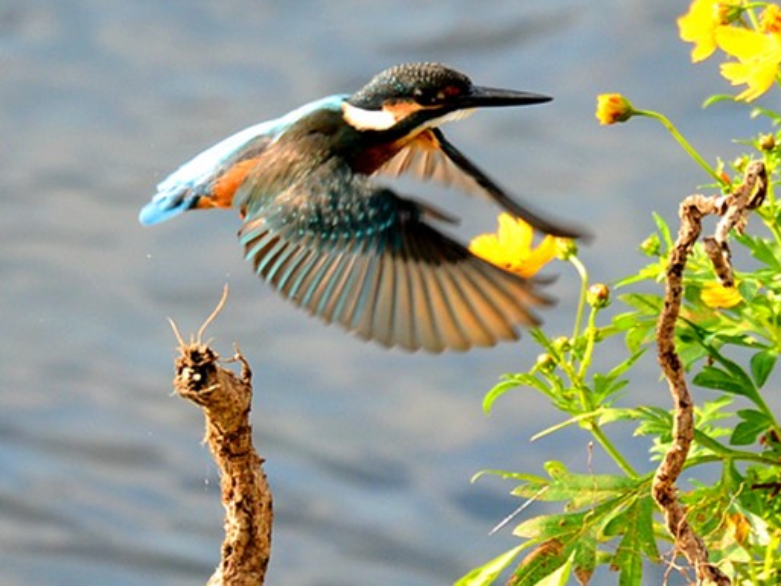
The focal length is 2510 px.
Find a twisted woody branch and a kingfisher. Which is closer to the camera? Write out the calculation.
Twisted woody branch: at (670, 352), depth ~ 85.2 cm
Kingfisher: at (367, 218), depth ~ 101.8 cm
Depths: 85.2 < 101.8
Closer: twisted woody branch
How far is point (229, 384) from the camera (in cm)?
90.0
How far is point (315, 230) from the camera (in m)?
1.018
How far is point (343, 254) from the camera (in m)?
1.009
